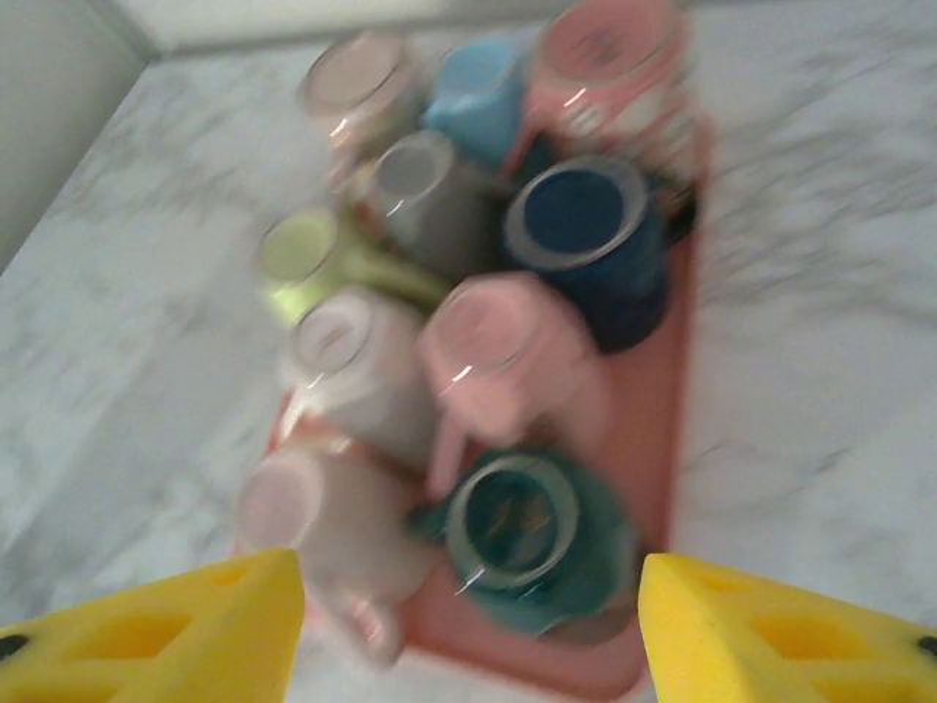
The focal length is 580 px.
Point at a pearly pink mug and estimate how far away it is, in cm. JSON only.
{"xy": [508, 352], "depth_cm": 24.7}
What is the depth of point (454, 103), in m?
0.348
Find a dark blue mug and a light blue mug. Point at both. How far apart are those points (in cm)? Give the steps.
Dark blue mug: at (583, 226), depth ≈ 29.5 cm
Light blue mug: at (476, 103), depth ≈ 34.3 cm
Offset across the image ≈ 10.0 cm
Depth offset = 34.3 - 29.5 = 4.8 cm
Straight-line distance = √(offset across the image² + depth offset²) = √(10.0² + 4.8²) = 11.1 cm
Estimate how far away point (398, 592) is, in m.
0.319
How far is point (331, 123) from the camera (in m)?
0.368
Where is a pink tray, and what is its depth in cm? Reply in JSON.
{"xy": [639, 460], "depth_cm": 31.7}
